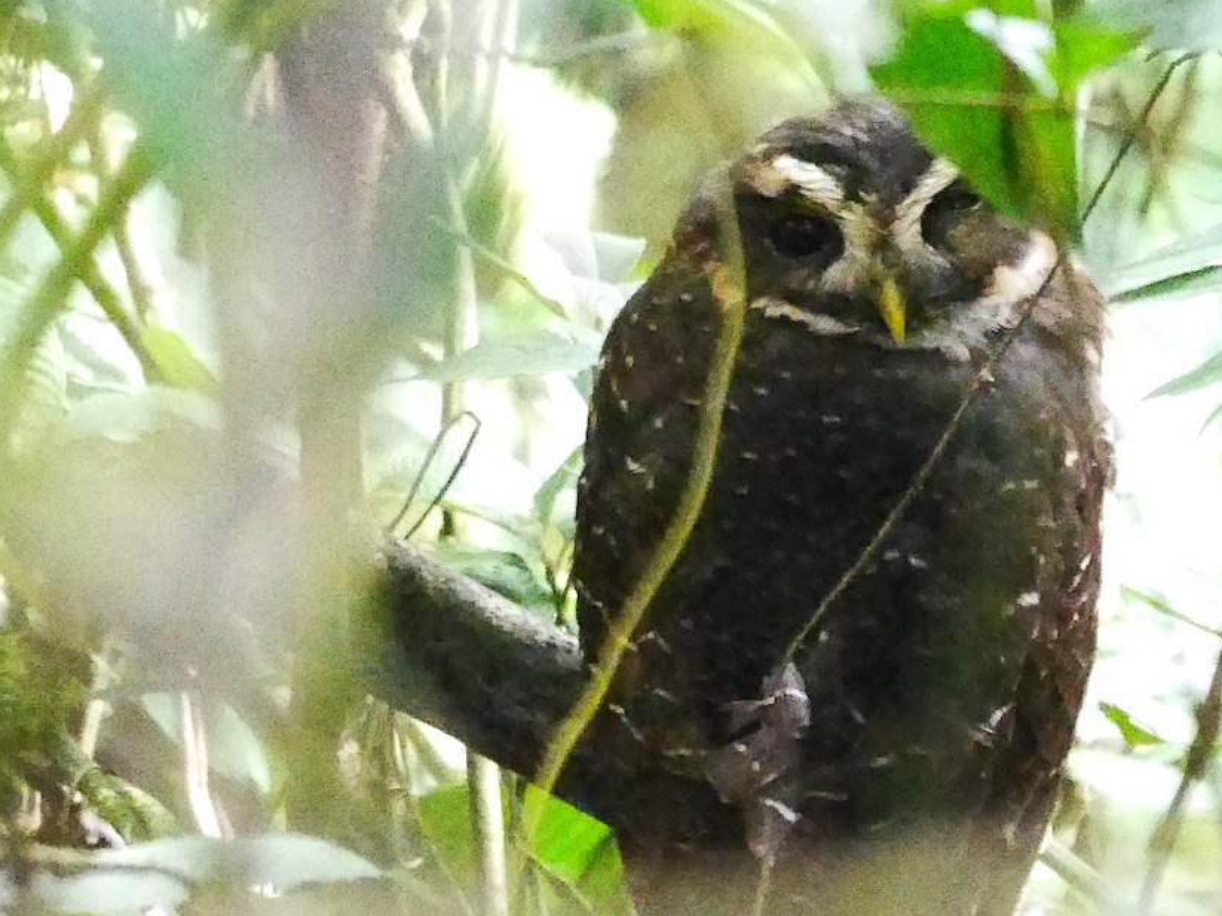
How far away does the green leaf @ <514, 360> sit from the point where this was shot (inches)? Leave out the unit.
35.0
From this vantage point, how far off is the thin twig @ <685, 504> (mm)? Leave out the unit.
737
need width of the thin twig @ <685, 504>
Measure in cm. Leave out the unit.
0.6
